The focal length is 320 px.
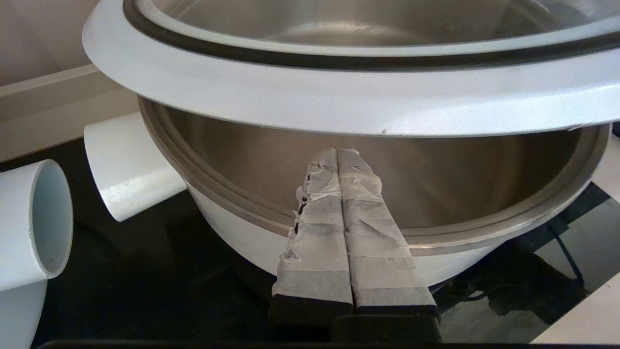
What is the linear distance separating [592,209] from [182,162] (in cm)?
35.4

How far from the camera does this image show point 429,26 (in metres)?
0.32

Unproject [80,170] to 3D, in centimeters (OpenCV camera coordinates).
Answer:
(-21.4, -0.8, 29.0)

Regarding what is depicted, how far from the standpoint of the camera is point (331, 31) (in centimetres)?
34.0

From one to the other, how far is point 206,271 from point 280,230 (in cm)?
12.8

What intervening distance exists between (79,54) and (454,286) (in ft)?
1.47

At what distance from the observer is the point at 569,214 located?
0.28 metres

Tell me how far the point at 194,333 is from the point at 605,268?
0.33 metres

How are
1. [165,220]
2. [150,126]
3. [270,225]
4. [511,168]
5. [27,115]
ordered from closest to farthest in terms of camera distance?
[270,225]
[150,126]
[511,168]
[165,220]
[27,115]

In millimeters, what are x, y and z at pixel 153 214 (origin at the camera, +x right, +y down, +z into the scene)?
(-134, 30, 268)

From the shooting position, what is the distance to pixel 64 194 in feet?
0.67

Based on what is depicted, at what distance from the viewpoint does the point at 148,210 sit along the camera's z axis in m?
0.27

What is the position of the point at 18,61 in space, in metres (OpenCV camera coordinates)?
(-0.308, -0.124, 0.330)

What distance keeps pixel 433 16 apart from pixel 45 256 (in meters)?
0.37

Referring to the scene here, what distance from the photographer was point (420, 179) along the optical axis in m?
0.27

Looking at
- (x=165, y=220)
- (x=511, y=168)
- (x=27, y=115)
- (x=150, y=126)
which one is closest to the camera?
(x=150, y=126)

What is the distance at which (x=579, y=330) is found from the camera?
0.23m

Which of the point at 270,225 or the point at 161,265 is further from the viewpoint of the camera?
the point at 161,265

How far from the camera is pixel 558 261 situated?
10.25 inches

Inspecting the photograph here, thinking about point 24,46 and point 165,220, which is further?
point 24,46

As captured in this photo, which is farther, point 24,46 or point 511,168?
point 24,46

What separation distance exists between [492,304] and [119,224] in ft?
1.00

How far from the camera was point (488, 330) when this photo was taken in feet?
0.75
